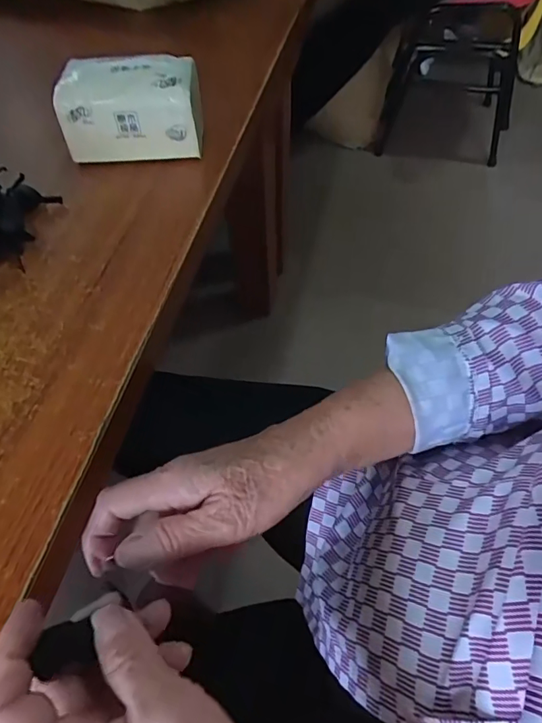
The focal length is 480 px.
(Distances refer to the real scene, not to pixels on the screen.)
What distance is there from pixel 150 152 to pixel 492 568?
476mm

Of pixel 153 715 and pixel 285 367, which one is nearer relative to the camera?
pixel 153 715

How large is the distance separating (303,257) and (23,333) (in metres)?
0.923

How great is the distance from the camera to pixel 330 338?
1373mm

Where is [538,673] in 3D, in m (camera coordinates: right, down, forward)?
(0.093, 0.109, 0.169)

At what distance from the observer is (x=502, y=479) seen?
265 mm

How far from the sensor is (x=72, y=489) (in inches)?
12.17

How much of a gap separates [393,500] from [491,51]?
1319mm

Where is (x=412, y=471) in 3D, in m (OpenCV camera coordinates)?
(0.093, 0.072, 0.317)

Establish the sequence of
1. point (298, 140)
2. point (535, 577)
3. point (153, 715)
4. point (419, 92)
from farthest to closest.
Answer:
point (298, 140), point (419, 92), point (535, 577), point (153, 715)

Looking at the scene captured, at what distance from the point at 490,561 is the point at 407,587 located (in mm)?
49

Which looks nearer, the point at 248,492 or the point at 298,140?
the point at 248,492

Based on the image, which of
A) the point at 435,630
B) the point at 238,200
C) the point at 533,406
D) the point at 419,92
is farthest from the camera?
the point at 419,92

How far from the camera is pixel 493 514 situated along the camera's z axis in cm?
25.5

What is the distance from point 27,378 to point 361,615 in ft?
0.919

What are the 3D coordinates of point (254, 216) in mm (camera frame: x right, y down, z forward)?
(-35, -317, 1056)

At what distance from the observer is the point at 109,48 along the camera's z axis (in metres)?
0.701

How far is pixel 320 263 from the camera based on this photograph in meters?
1.257

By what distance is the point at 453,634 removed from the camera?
238 mm

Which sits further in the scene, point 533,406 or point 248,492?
point 533,406

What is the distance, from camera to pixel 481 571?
24.1 cm

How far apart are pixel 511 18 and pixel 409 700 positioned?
1476 millimetres

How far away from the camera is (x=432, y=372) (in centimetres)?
29.0
